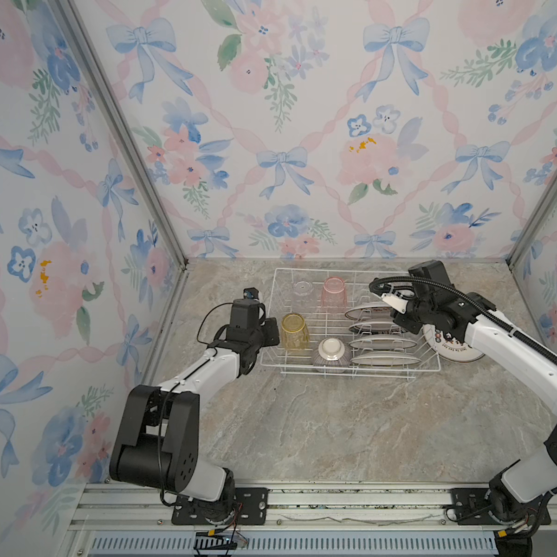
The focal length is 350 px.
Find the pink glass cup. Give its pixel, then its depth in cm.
(335, 299), 101.8 cm
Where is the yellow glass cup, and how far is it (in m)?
(296, 333), 0.917 m
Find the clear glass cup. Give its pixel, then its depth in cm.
(303, 287), 101.8 cm
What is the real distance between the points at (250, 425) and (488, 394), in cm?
62.4
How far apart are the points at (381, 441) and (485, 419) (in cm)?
27.5
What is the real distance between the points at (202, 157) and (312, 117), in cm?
32.7
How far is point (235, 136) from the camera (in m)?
0.932
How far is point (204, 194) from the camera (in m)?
1.063
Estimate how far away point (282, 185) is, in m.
1.046
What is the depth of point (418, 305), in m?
0.717
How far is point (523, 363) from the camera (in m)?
0.502
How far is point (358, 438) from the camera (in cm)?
84.9
